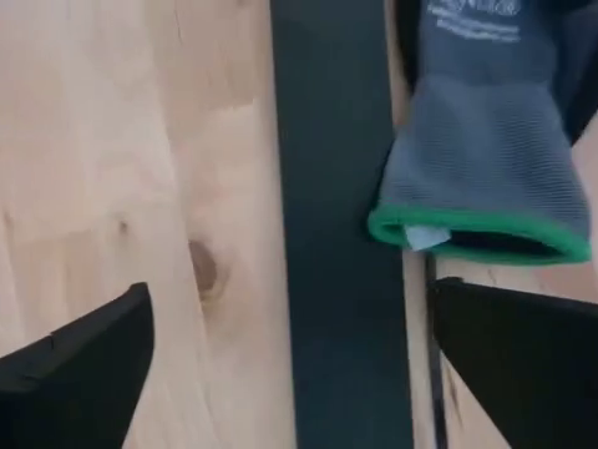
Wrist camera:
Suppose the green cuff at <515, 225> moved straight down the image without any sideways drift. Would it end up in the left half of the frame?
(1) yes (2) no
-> 2
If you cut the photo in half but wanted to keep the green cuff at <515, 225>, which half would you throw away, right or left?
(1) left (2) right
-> 1
